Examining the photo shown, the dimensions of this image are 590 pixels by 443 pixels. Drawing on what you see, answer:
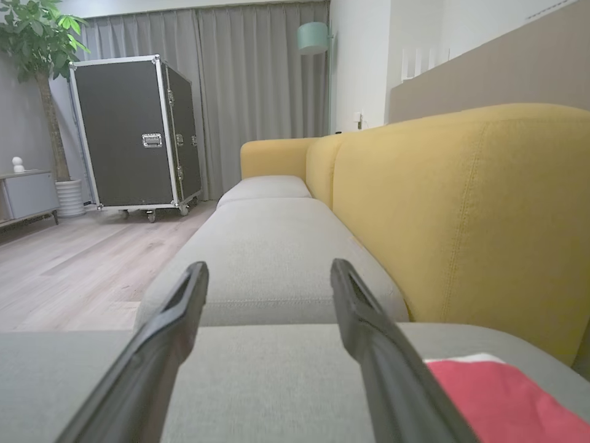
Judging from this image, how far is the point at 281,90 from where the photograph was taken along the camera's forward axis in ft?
11.193

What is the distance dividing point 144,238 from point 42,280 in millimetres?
739

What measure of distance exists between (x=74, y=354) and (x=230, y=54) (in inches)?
139.71

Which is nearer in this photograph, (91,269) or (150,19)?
(91,269)

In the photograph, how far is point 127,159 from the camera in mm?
2392

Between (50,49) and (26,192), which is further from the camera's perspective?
(50,49)

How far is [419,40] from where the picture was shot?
165.9 centimetres

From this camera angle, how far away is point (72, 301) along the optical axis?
1.202 meters

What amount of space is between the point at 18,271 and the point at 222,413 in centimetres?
193.2

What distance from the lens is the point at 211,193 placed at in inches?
140.54

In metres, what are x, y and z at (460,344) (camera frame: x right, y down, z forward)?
(0.223, 0.167, 0.417)

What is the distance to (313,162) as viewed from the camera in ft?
7.217

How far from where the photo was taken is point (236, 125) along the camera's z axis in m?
3.439

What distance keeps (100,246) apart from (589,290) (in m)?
2.295

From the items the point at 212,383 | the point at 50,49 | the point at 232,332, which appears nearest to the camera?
the point at 212,383

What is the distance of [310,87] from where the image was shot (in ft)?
11.266

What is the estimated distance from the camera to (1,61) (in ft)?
7.825

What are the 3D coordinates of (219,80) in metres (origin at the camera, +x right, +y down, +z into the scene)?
(-0.820, -1.523, 3.337)

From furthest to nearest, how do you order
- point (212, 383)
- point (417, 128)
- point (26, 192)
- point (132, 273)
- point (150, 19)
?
point (150, 19)
point (26, 192)
point (132, 273)
point (417, 128)
point (212, 383)

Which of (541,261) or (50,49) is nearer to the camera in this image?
(541,261)

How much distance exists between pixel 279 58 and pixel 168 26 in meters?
1.201

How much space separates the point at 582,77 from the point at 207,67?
3.347 meters

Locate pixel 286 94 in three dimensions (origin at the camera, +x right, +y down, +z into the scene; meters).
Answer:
(-0.100, -1.376, 3.424)
